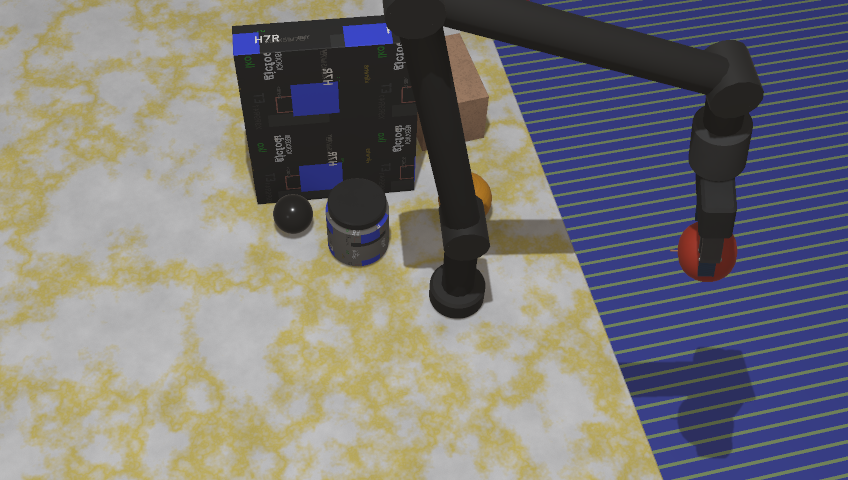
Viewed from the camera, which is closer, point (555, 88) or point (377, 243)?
point (377, 243)

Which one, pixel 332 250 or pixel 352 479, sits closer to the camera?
pixel 352 479

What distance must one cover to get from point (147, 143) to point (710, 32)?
1.761 m

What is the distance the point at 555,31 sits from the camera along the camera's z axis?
103.4 centimetres

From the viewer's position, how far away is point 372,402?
4.463 ft

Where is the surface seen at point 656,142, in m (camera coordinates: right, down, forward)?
(0.576, -0.242, 2.593)

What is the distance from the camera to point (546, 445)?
4.377ft

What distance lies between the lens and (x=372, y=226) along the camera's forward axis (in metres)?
1.411

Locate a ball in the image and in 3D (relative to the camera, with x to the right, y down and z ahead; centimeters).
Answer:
(293, 214), at (-18.3, -3.6, 146.5)

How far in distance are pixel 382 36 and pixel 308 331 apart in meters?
0.407

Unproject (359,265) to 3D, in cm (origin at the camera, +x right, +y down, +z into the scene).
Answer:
(-9.1, 3.6, 147.2)

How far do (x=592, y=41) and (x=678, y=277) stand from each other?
1.405 meters

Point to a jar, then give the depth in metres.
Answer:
[357, 222], 1.398 metres

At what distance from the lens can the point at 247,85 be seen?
1329 mm

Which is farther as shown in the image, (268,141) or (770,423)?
(770,423)

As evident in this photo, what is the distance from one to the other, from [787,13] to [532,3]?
2083 mm

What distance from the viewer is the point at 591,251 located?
94.49 inches

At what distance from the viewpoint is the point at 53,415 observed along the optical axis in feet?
4.381

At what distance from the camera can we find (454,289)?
1402 millimetres
